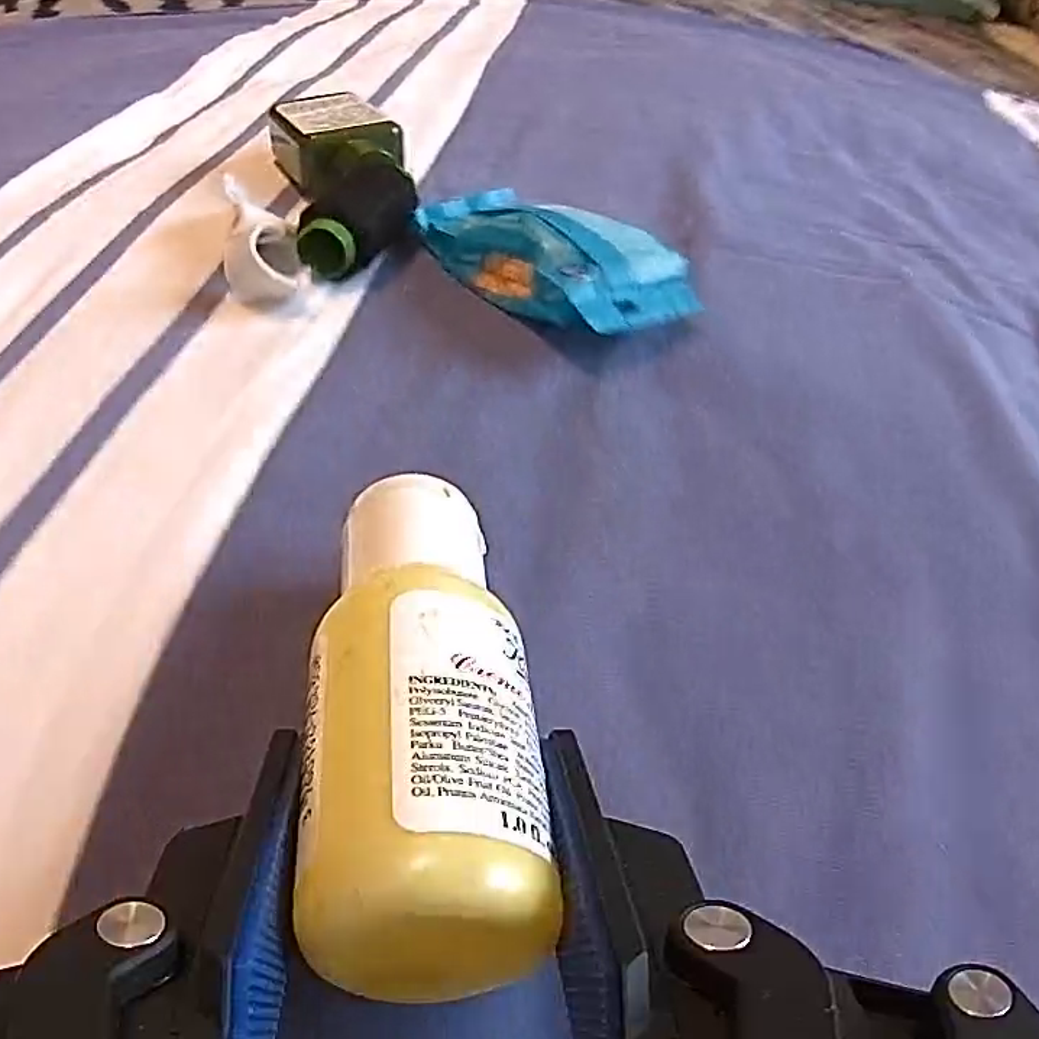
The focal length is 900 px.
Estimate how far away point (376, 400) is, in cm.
21.6
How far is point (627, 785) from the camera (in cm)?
13.6
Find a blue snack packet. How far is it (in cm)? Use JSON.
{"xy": [563, 268], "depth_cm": 23.1}
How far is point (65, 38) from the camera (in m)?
0.667
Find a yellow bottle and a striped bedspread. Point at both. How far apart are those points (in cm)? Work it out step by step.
Yellow bottle: at (427, 881), depth ~ 8.6 cm
Striped bedspread: at (1022, 588), depth ~ 16.4 cm
Offset across the image ~ 13.5 cm
Depth offset = 16.4 - 8.6 = 7.8 cm
Distance = sqrt(offset across the image**2 + depth offset**2) = sqrt(13.5**2 + 7.8**2) = 15.6 cm
